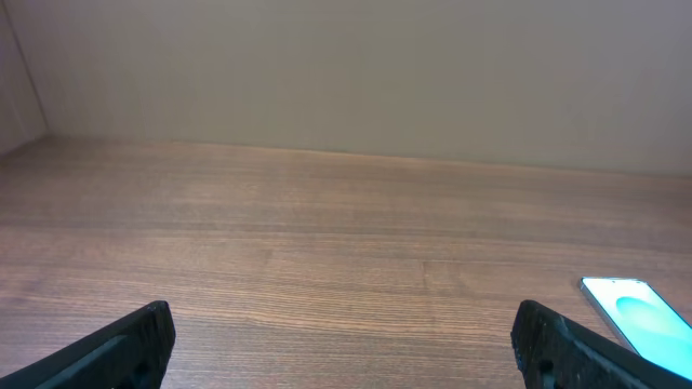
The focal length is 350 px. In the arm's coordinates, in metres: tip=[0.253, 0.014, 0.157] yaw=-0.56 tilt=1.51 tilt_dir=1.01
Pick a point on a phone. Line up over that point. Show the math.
Phone: pixel (644, 322)
Where the gripper would land: below the picture
Gap right in the picture ≈ 0.285 m
Gap up in the picture ≈ 0.154 m
Picture right, in the arm's axes = (cos(yaw), sin(yaw)) = (cos(-0.56), sin(-0.56)) = (0.847, -0.531)
Picture up, in the arm's axes = (-sin(yaw), cos(yaw)) = (0.531, 0.847)
Move = gap right × picture right + gap up × picture up = 0.285 × (0.847, -0.531) + 0.154 × (0.531, 0.847) = (0.323, -0.021) m
Target = tip + move = (0.253, 0.014) + (0.323, -0.021) = (0.576, -0.007) m
Length of the move = √(0.323² + (-0.021)²) = 0.324 m
Lined up to begin with (within 0.02 m)? 0.324 ≥ 0.02, so no
